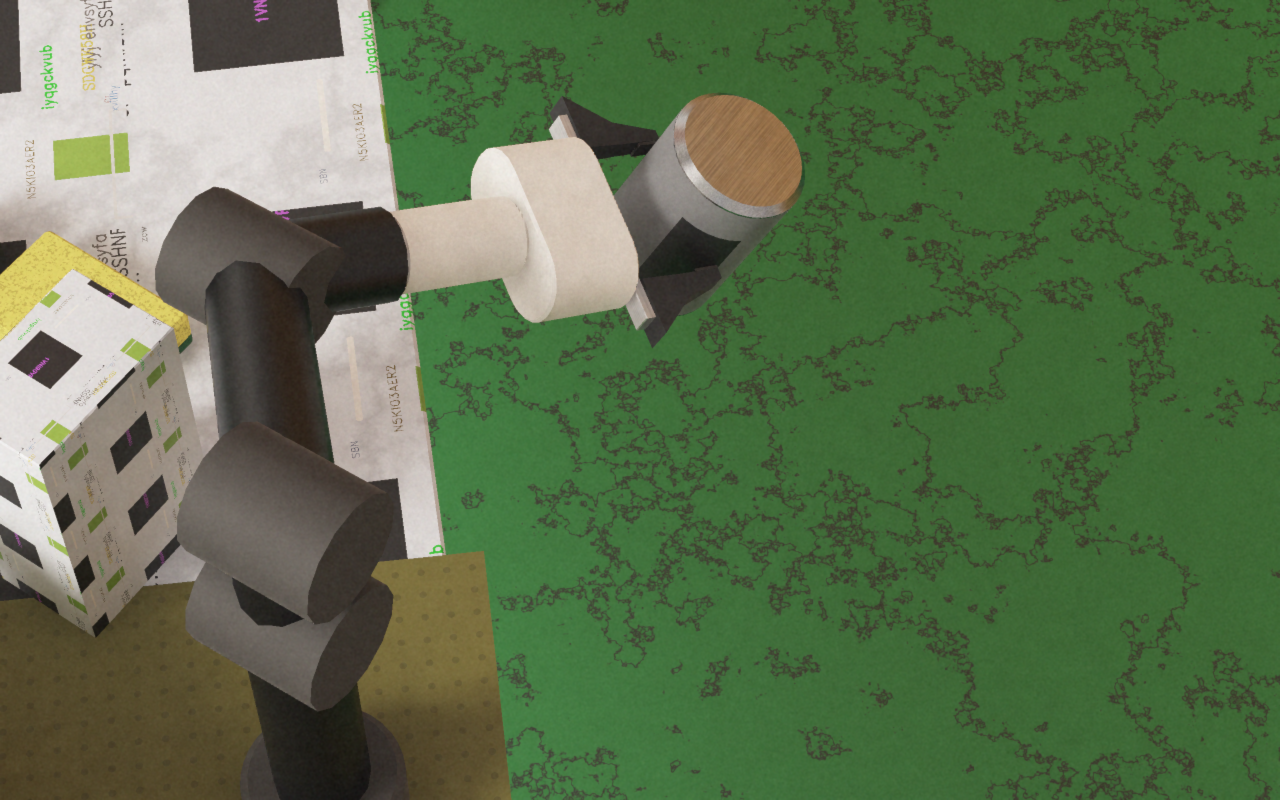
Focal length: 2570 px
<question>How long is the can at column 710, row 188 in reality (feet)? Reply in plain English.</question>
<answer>Looks like 0.3 feet.</answer>
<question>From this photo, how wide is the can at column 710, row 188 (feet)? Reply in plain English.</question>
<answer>About 0.2 feet.</answer>
